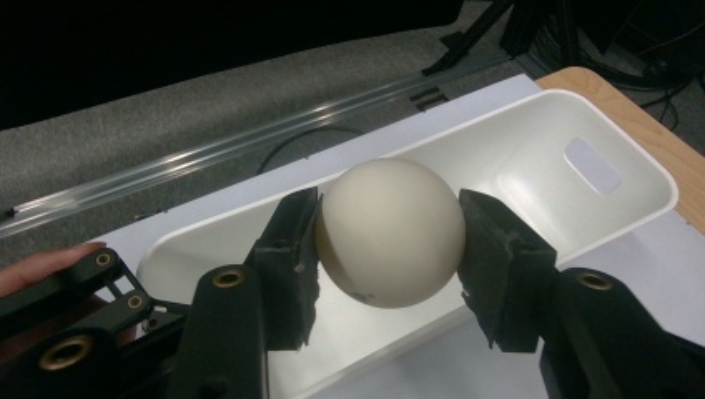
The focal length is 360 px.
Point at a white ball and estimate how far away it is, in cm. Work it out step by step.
Position in the image: (389, 221)
Edges: (316, 232), (464, 232)
Apparent span = 464 − 316 = 148 px
True span ≈ 3.8 cm
Distance = focal length × true span / apparent span = 360 × 3.8 / 148 = 9.2 cm
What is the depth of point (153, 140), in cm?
124.3
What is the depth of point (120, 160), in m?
1.20
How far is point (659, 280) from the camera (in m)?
0.27
